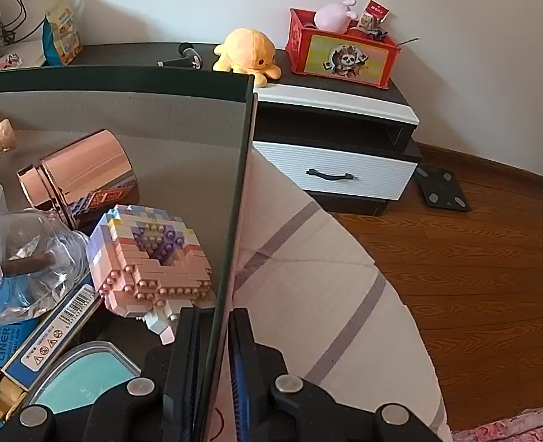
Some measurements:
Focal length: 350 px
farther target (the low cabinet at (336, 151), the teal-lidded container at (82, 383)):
low cabinet
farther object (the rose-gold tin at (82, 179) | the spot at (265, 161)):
spot at (265, 161)
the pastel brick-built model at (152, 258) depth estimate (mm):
132
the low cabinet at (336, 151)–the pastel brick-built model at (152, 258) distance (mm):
961
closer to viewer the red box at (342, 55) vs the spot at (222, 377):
spot at (222, 377)
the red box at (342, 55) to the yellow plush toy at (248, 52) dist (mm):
302
